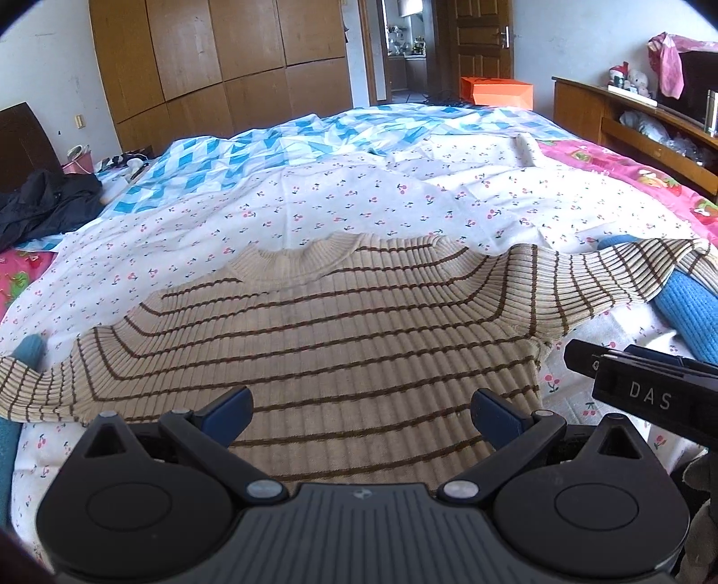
Prompt: Which would the camera see as farther away: the white cherry-print sheet near <359, 198> or the blue checked sheet near <251, 153>?
Response: The blue checked sheet.

Prompt: What depth does the camera see the point at <475, 73> at?
Response: ~2153 millimeters.

Prompt: Work out how much farther the point at <324, 183> lies from the camera than the point at <501, 367> does.
Response: ~262 millimeters.

